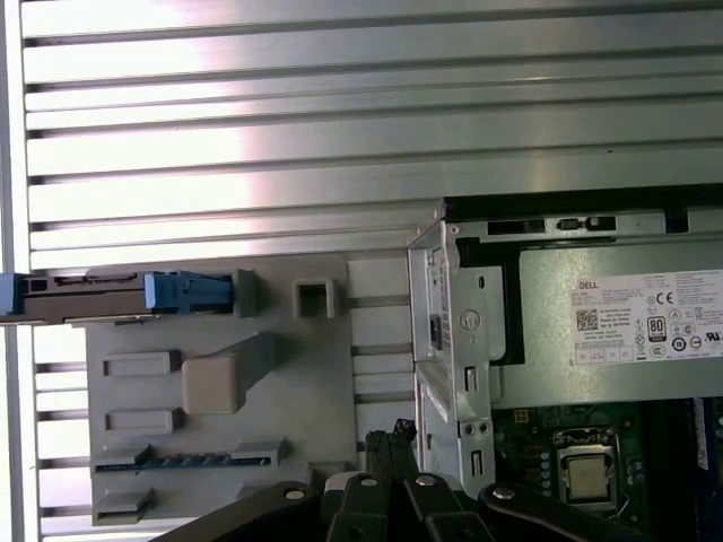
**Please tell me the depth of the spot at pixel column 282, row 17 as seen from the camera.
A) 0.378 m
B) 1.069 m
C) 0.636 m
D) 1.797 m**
A

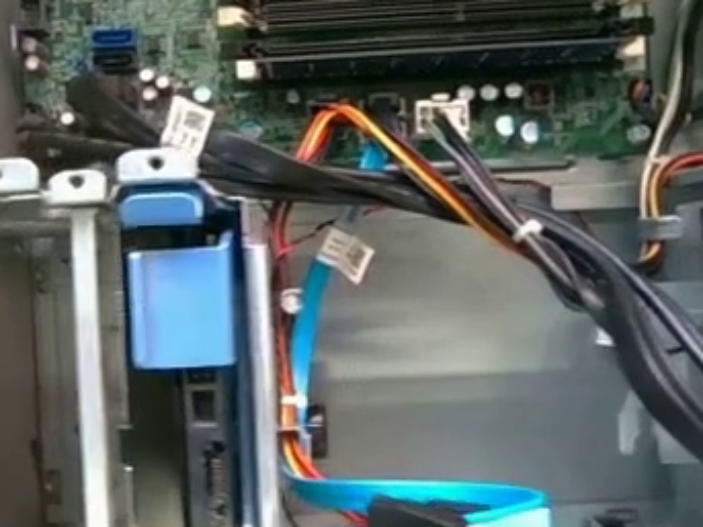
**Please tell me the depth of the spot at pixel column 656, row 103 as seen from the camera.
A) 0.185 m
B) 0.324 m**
B

